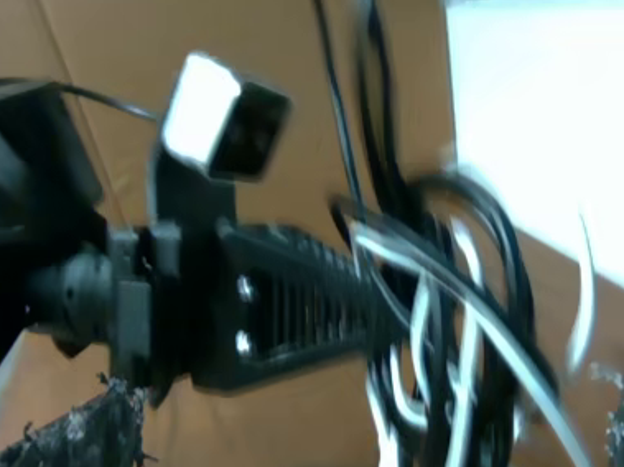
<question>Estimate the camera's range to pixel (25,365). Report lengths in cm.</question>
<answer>79.5 cm</answer>
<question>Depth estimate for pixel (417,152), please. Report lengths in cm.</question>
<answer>98.6 cm</answer>
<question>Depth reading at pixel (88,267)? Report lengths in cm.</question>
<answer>24.3 cm</answer>
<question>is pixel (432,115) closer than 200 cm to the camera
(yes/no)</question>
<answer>Yes</answer>
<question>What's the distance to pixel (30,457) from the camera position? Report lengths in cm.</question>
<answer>7.4 cm</answer>
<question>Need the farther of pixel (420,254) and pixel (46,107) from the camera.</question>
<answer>Pixel (46,107)</answer>
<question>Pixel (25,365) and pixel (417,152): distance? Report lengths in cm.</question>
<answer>72.0 cm</answer>
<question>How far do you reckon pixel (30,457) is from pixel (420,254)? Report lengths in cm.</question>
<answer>11.5 cm</answer>
